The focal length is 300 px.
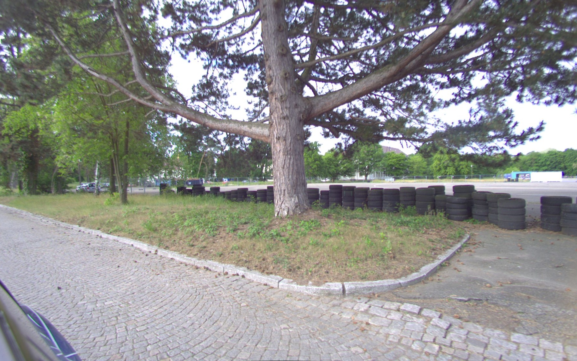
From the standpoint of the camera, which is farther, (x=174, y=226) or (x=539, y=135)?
(x=539, y=135)

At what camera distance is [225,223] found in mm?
8736

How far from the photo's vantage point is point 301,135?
7.90 m

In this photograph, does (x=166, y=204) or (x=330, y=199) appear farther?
(x=166, y=204)

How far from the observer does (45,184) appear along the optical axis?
33.4m

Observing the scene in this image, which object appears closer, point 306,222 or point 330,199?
point 306,222

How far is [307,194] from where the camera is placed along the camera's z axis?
8.08 m

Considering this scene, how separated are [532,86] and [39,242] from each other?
11.5 meters

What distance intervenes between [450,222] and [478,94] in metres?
3.84

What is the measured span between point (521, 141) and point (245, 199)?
420 inches

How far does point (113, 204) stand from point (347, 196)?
477 inches

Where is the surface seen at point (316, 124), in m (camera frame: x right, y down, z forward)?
(0.96, -1.59, 8.89)

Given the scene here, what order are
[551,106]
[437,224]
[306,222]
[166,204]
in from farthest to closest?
[166,204]
[551,106]
[437,224]
[306,222]

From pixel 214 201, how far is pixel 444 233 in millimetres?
12397

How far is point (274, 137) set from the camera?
25.6 ft

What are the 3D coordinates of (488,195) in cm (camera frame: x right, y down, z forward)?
(631, 49, 925)

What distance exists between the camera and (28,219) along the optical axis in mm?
14244

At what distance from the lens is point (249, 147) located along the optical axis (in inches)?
612

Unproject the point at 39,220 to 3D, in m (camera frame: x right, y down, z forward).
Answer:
(-11.11, 1.80, 13.63)

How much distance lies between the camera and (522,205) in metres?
7.96

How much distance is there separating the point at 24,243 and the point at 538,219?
585 inches

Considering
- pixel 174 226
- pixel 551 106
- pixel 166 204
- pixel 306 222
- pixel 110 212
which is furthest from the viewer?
pixel 166 204

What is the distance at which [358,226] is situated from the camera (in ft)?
22.3
